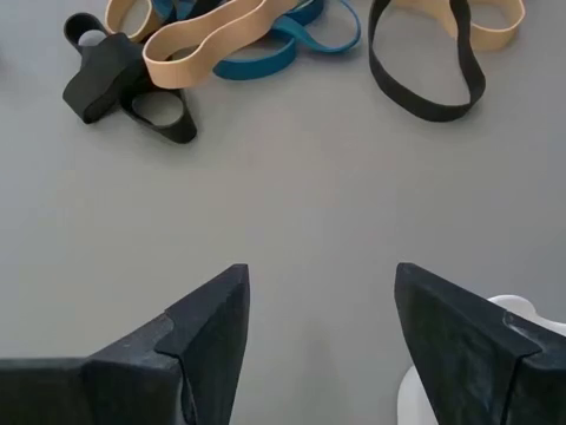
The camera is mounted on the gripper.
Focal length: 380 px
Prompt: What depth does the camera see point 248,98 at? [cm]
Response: I'd estimate 23.6 cm.

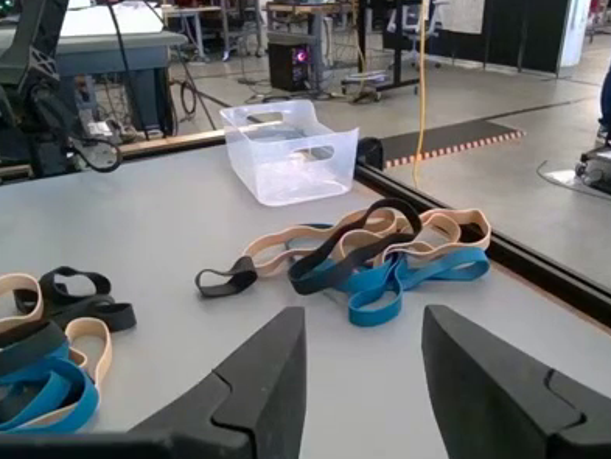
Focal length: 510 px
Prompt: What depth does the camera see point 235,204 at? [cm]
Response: I'd estimate 62.6 cm.

